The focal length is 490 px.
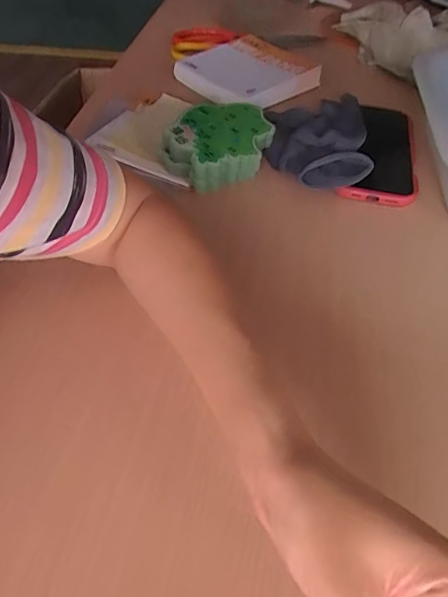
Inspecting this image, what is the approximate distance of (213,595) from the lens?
253 millimetres

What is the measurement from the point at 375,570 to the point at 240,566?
0.096m

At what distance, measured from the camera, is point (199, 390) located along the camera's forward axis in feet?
0.953

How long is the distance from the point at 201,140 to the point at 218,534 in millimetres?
344

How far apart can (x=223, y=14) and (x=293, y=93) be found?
395 millimetres

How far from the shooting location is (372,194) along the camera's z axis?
1.488 feet

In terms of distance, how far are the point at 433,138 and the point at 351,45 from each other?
0.355m

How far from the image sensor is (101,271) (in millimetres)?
363

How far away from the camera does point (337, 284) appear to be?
43.9 centimetres

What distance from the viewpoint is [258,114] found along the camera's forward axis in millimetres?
489

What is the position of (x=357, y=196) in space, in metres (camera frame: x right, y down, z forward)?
(0.125, -0.095, 0.457)

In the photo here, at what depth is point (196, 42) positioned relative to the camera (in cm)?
67.4

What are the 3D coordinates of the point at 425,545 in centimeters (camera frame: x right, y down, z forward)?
(7.6, 9.3, 18.5)

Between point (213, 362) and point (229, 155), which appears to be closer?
point (213, 362)

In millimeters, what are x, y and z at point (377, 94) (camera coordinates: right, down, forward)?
(191, -255, 612)

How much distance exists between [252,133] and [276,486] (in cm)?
36.3

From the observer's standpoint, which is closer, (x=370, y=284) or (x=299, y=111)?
(x=370, y=284)

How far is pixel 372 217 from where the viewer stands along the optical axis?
44.4cm

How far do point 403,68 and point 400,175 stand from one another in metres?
0.132

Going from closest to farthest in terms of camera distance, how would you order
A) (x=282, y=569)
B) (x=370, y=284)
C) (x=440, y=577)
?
1. (x=440, y=577)
2. (x=282, y=569)
3. (x=370, y=284)

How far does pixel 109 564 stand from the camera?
0.273 metres

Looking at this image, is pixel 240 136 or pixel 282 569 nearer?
pixel 282 569

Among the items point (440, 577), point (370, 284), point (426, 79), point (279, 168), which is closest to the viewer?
point (440, 577)
